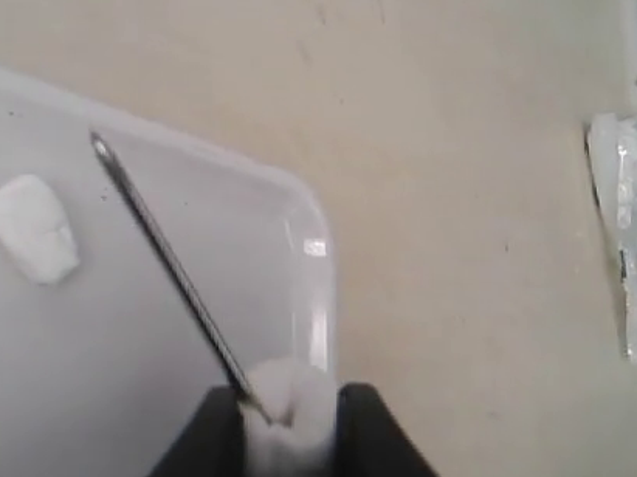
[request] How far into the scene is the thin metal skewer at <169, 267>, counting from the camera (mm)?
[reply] That's 250 millimeters.
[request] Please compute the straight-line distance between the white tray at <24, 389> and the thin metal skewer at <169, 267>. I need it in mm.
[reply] Best guess: 64 millimeters.
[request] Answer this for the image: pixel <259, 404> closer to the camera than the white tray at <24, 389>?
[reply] Yes.
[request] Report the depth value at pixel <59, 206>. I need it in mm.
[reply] 217 millimeters from the camera.
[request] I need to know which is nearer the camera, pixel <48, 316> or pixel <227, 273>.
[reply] Going with pixel <48, 316>.
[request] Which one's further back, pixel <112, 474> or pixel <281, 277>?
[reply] Pixel <281, 277>, I'd say.
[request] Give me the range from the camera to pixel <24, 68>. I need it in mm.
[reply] About 218 millimeters from the camera.
